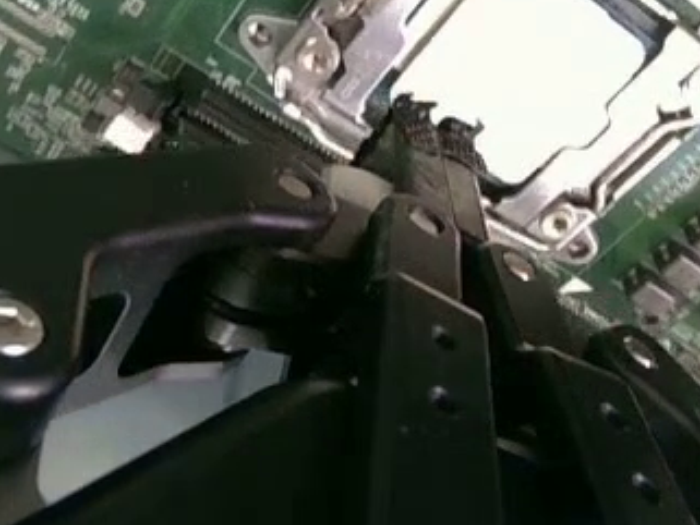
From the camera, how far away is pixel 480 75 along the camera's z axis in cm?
17.9

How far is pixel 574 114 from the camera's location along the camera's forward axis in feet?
0.606

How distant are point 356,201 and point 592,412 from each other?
0.048 metres

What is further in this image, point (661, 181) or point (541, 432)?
point (661, 181)

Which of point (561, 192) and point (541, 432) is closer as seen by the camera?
point (541, 432)

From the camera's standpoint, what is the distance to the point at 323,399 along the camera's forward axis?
86 millimetres

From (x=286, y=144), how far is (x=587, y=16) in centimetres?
7.2

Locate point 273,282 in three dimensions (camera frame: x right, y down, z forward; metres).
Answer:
(-0.009, 0.002, 0.108)

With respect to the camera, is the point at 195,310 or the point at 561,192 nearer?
the point at 195,310

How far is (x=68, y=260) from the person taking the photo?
8.0 centimetres

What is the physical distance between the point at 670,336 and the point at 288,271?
15.5 centimetres

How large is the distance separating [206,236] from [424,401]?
0.031 m

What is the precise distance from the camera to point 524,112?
184 mm

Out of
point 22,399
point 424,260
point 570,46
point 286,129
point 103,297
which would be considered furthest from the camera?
point 286,129

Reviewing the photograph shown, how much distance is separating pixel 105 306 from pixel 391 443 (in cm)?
3.6

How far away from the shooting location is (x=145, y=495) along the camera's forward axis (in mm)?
68

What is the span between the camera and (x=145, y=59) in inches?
7.53

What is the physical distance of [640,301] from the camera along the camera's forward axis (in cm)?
21.7

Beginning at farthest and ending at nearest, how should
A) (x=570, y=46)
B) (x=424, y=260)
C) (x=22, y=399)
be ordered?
(x=570, y=46) > (x=424, y=260) > (x=22, y=399)

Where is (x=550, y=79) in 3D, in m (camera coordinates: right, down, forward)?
(0.042, -0.038, 0.179)

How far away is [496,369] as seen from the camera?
0.107 metres

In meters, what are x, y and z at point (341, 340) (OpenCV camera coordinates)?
(-0.001, 0.009, 0.102)
